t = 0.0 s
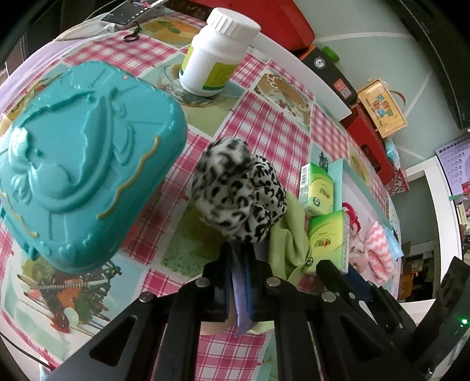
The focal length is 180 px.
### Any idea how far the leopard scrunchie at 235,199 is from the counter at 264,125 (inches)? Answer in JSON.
{"estimate_in": 6.3}

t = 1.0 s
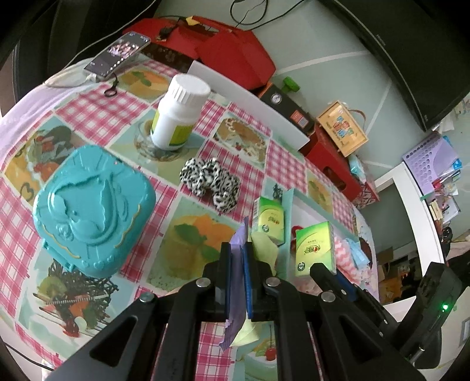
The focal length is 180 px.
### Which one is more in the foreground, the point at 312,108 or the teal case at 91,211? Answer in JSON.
{"estimate": "teal case at 91,211"}

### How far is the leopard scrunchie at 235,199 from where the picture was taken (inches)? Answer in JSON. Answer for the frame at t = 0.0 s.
{"estimate_in": 3.6}

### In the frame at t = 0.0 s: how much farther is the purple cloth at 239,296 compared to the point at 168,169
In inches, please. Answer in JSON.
{"estimate_in": 1.7}

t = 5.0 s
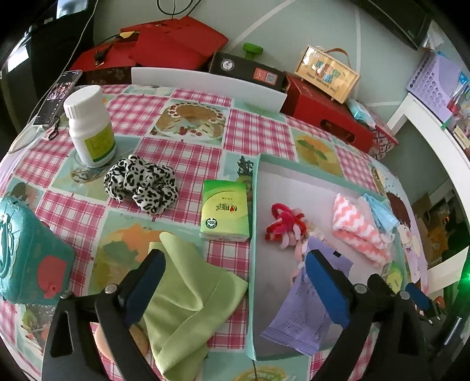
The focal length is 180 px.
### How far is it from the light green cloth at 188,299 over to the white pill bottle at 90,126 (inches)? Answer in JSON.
{"estimate_in": 8.2}

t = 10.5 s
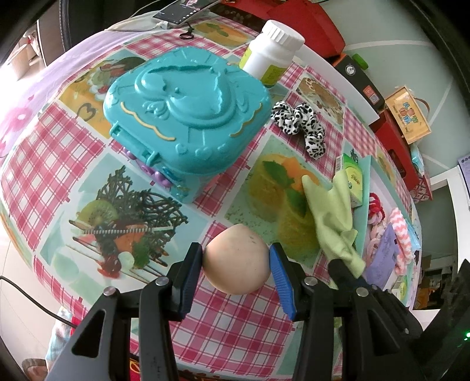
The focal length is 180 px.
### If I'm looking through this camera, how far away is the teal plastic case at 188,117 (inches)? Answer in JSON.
{"estimate_in": 2.7}

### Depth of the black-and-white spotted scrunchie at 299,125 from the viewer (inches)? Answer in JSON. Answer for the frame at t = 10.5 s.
{"estimate_in": 7.1}

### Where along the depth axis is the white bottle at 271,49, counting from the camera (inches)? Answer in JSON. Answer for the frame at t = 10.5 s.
{"estimate_in": 5.8}

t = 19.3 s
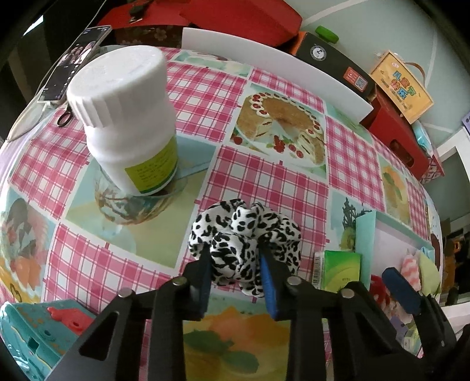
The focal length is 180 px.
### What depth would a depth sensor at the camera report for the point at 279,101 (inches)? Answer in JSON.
{"estimate_in": 8.1}

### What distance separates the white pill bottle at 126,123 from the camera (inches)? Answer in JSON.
{"estimate_in": 2.5}

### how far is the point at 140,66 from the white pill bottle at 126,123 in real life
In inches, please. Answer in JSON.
{"estimate_in": 1.0}

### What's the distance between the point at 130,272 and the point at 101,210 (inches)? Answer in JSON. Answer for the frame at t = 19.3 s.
{"estimate_in": 2.3}

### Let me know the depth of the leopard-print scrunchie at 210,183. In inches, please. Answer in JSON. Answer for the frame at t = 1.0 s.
{"estimate_in": 8.4}

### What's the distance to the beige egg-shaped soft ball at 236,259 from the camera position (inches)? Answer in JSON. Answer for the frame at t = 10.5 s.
{"estimate_in": 4.2}

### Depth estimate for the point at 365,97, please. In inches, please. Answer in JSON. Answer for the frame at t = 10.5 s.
{"estimate_in": 13.3}

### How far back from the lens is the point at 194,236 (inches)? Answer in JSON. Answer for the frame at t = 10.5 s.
{"estimate_in": 5.6}

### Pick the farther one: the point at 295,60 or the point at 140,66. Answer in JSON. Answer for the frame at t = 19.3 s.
{"estimate": "point at 295,60"}

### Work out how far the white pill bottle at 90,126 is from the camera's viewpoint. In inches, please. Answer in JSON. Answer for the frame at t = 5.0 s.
{"estimate_in": 5.5}

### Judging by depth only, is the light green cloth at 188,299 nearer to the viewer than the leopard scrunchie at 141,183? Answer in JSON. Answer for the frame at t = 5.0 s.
{"estimate": true}

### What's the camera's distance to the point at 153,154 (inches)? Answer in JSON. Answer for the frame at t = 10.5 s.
{"estimate_in": 2.6}

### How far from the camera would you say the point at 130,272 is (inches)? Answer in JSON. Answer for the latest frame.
{"estimate_in": 4.4}

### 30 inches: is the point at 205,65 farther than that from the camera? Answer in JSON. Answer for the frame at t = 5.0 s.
{"estimate": false}

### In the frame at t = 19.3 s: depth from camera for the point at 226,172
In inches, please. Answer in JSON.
{"estimate_in": 6.2}

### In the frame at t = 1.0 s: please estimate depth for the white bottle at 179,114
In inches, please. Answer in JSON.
{"estimate_in": 7.5}

